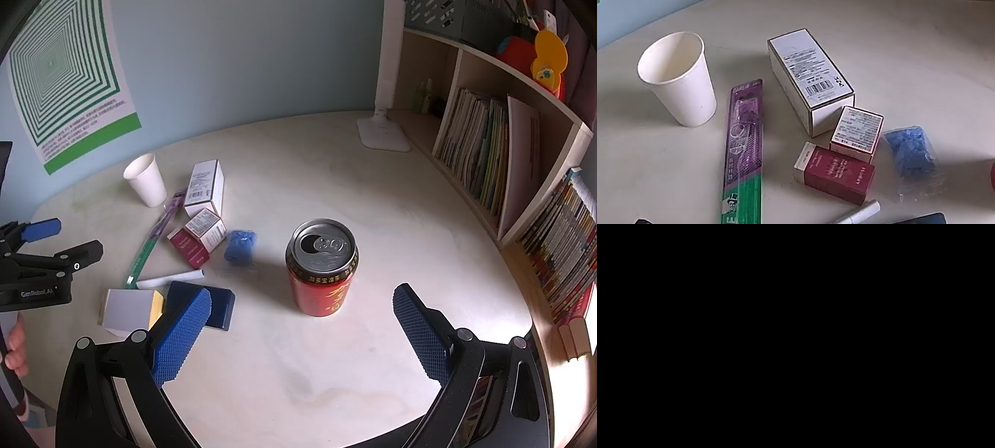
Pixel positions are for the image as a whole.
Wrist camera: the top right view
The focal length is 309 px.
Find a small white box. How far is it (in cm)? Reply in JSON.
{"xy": [856, 133], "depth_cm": 25.1}
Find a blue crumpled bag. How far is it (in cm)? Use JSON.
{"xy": [911, 151], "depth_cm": 26.0}
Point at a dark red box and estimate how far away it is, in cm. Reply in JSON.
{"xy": [835, 173], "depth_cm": 24.7}
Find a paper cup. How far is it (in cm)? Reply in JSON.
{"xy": [678, 86], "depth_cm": 25.9}
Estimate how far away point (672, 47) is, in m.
0.29
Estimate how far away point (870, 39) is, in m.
0.37
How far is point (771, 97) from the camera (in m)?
0.33
